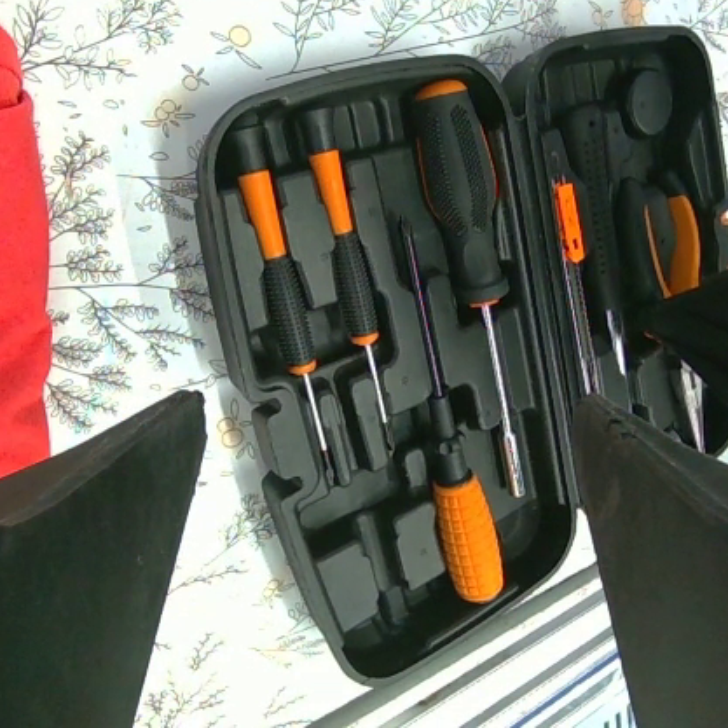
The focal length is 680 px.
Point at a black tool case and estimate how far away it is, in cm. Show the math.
Pixel: (388, 610)
Endpoints: (436, 58), (540, 582)
Apparent size = √((540 − 436)² + (582 − 58)²) = 534 px
Actual size ≈ 25.3 cm
Depth = focal length × actual size / apparent size = 680 × 25.3 / 534 = 32.2 cm
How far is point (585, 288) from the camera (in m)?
0.357
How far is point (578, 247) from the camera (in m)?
0.333
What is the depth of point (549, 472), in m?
0.345
